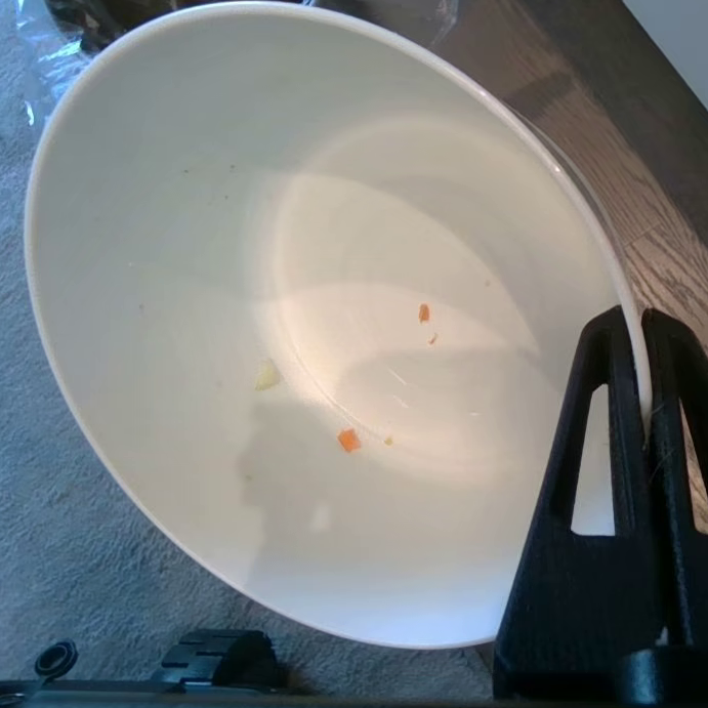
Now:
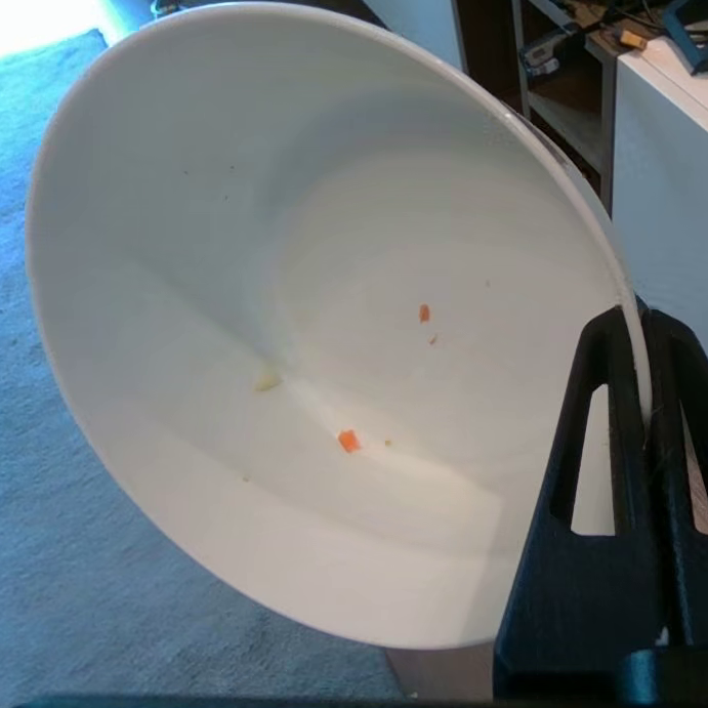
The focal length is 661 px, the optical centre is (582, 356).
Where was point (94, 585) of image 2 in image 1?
[47, 413]
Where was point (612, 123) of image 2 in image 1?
out of view
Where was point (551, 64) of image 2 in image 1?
out of view
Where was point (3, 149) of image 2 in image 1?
out of view
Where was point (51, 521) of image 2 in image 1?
out of view
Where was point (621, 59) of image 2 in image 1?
out of view
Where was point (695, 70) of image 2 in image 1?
out of view
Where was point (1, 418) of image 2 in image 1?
out of view
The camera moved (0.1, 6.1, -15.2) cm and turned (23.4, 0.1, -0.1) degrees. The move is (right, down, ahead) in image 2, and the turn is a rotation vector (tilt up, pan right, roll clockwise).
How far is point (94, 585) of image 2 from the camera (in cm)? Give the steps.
Same point in image 1: (47, 413)
Lens distortion: small
Without the rotation = (47, 413) rotated by (-23.4, -0.1, 0.1) degrees = (-26, 712)
Shift in y = 712 - 585 = 127 px
Pixels from centre = 712 - 356 = 356 px
Depth = (focal length · move down - pixels from centre · move ahead) / shift = (661 · 6.1 - 356 · (-15.2)) / 127 = (4032.1 - (-5411.2)) / 127 = 9443.3 / 127 = 74.4 cm
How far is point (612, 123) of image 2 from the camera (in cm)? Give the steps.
Same point in image 1: out of view, so can't triangulate
Estimated depth ≈ 68.1 cm
